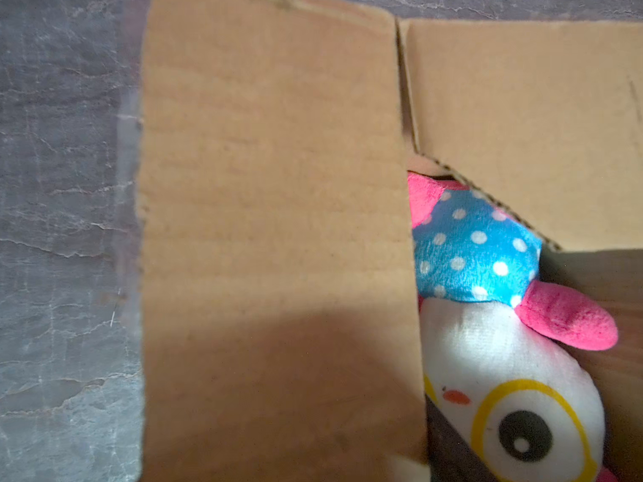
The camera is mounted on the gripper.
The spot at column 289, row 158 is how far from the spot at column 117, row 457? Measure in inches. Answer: About 9.3 inches
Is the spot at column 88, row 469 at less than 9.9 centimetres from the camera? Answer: No
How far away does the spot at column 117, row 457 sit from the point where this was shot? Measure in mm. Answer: About 189 millimetres
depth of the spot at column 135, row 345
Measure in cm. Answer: About 19.9 centimetres
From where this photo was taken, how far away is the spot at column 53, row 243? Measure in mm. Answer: About 195 millimetres
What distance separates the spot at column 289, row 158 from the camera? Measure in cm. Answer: About 6.2 centimetres
